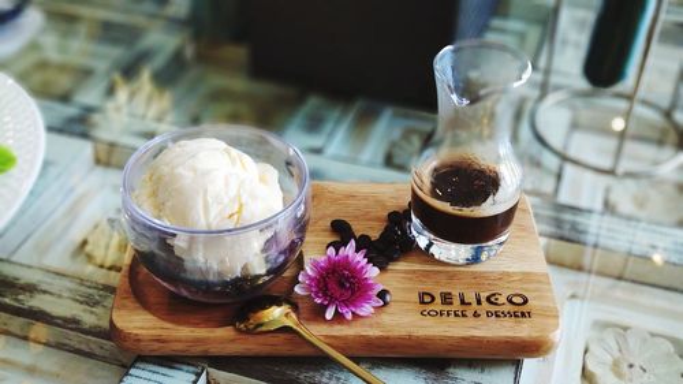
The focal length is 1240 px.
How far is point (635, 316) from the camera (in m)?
0.668
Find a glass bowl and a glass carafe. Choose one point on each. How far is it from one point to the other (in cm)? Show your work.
Glass bowl: pixel (228, 246), depth ≈ 57.6 cm
Glass carafe: pixel (469, 155), depth ≈ 64.3 cm
Difference in the image plane ≈ 12.6 cm
Depth difference = 64.3 - 57.6 = 6.7 cm
Distance = √(difference in the image plane² + depth difference²) = √(12.6² + 6.7²) = 14.3 cm
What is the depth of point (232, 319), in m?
0.598
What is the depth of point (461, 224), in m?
0.612
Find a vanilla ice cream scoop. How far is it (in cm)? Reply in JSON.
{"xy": [208, 186], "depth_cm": 58.0}
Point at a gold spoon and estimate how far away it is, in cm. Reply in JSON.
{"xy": [287, 317], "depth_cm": 59.3}
